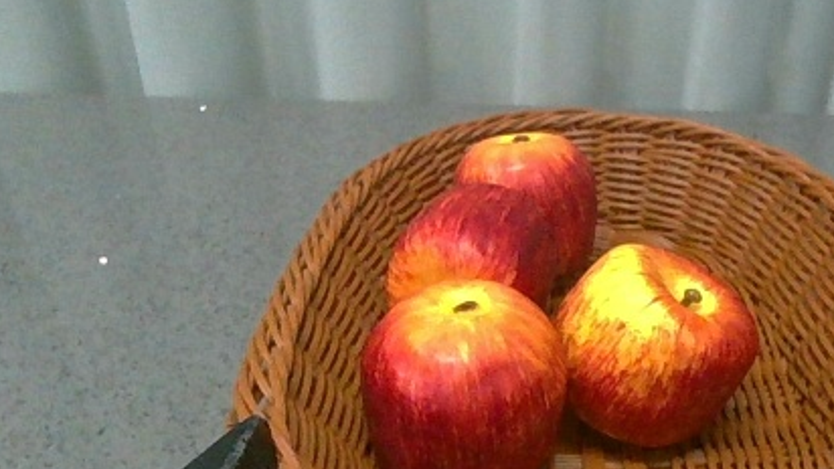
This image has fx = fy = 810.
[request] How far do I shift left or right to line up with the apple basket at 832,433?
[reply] 0.101 m right
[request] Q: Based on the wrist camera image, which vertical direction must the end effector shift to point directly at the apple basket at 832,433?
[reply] Down
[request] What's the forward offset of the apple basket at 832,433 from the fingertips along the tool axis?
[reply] 0.142 m
